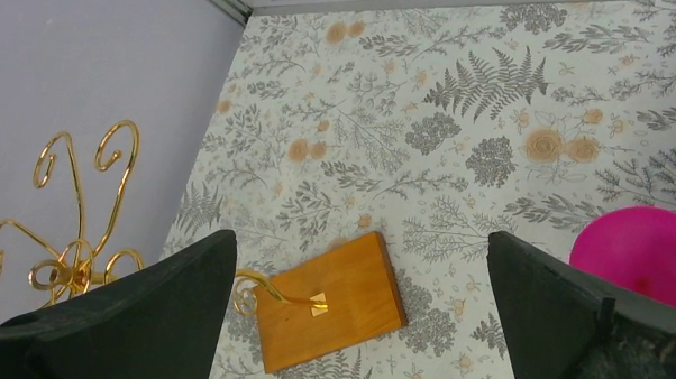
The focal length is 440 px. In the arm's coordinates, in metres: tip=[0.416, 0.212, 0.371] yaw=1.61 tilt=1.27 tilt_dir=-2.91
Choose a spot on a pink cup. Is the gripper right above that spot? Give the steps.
Pink cup: pixel (649, 251)
Where the gripper would land: (553, 307)
Error right in the picture ≈ 0.087 m
Error up in the picture ≈ 0.024 m
Picture right, in the arm's axes = (cos(yaw), sin(yaw)) = (cos(1.61), sin(1.61)) = (-0.039, 0.999)
Picture up, in the arm's axes = (-sin(yaw), cos(yaw)) = (-0.999, -0.039)
Move = error right × picture right + error up × picture up = 0.087 × (-0.039, 0.999) + 0.024 × (-0.999, -0.039) = (-0.027, 0.086) m
New position = tip + move = (0.416, 0.212) + (-0.027, 0.086) = (0.389, 0.298) m
Length of the move = √((-0.027)² + 0.086²) = 0.090 m
Lined up (within 0.02 m)? 0.090 ≥ 0.02, so no
